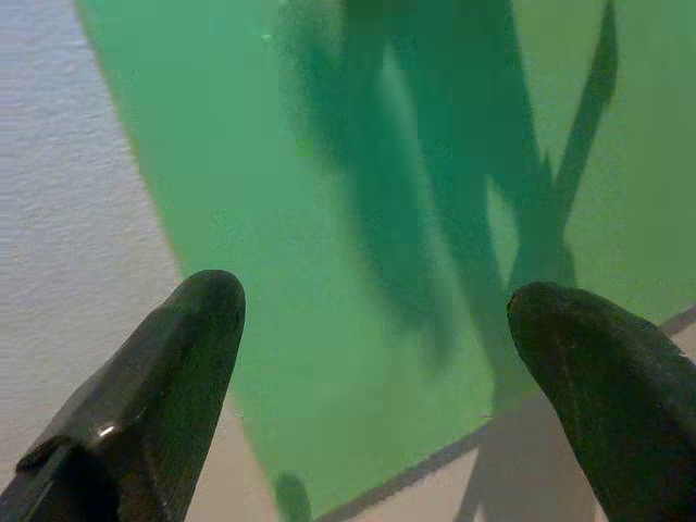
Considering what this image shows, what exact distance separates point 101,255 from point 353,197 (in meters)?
0.093

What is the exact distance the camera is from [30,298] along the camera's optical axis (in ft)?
0.480

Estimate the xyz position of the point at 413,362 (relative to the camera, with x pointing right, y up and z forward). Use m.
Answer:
(0.030, -0.050, 0.218)

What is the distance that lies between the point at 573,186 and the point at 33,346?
0.237m

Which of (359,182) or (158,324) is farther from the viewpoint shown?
(359,182)

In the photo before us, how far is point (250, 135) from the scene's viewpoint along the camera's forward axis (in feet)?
0.507

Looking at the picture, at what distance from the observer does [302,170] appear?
165mm

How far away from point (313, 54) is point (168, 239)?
3.24 inches

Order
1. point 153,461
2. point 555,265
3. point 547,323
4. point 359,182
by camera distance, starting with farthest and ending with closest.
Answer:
1. point 555,265
2. point 359,182
3. point 547,323
4. point 153,461

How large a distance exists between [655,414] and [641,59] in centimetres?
20.5

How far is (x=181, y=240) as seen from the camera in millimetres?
159

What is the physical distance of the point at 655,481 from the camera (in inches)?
2.48

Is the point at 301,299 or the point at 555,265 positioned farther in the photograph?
the point at 555,265

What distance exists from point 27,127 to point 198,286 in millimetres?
89

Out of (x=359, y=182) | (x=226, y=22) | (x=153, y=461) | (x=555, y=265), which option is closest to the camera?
(x=153, y=461)

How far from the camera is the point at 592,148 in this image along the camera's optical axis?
0.212 m

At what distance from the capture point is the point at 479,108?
0.600 feet

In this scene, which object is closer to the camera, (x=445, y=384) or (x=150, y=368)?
(x=150, y=368)

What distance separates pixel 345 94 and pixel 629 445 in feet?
0.449

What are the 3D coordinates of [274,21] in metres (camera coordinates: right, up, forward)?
(-0.025, 0.078, 0.143)

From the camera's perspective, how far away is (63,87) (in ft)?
0.424

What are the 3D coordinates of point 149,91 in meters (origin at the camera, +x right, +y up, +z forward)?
(-0.063, 0.053, 0.139)

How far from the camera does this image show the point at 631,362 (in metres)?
0.067
